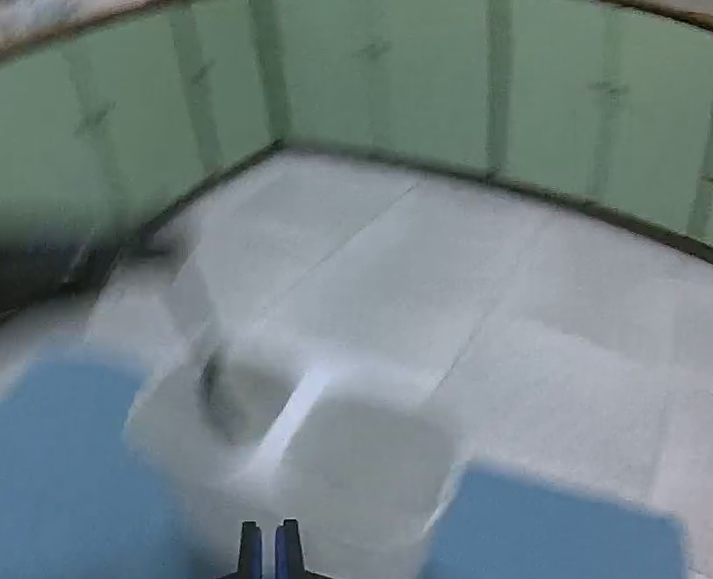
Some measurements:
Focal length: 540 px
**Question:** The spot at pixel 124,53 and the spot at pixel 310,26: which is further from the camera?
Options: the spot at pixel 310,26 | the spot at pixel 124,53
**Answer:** the spot at pixel 310,26

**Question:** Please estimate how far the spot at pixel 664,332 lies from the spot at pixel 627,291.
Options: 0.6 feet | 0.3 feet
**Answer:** 0.6 feet

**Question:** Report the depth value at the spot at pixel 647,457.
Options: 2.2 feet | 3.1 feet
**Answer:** 3.1 feet

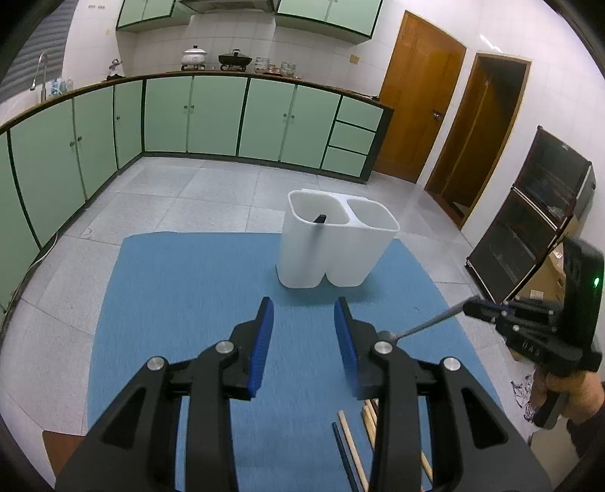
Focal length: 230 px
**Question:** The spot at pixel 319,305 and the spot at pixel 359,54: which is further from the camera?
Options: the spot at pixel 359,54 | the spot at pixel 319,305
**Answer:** the spot at pixel 359,54

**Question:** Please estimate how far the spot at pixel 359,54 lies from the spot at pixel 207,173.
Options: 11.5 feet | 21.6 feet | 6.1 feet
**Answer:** 6.1 feet

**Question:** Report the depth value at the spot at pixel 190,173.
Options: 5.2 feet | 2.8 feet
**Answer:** 5.2 feet

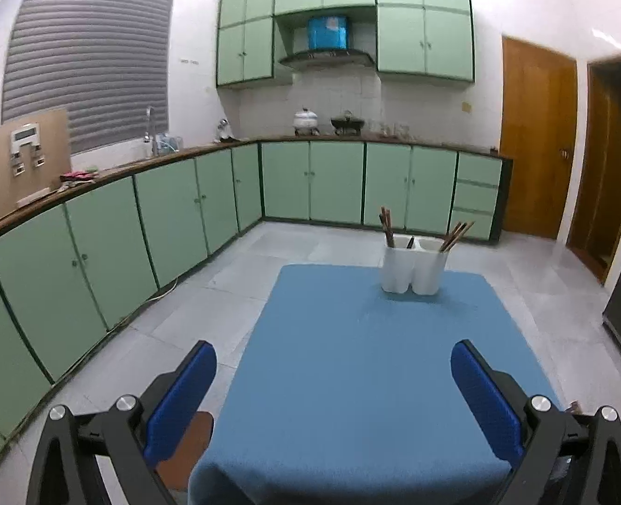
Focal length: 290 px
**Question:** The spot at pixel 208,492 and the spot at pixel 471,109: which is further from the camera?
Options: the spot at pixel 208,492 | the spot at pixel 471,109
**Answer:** the spot at pixel 471,109

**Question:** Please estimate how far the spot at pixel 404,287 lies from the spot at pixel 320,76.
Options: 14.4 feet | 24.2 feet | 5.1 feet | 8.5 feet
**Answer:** 8.5 feet

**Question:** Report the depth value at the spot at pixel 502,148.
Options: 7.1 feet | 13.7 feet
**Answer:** 7.1 feet

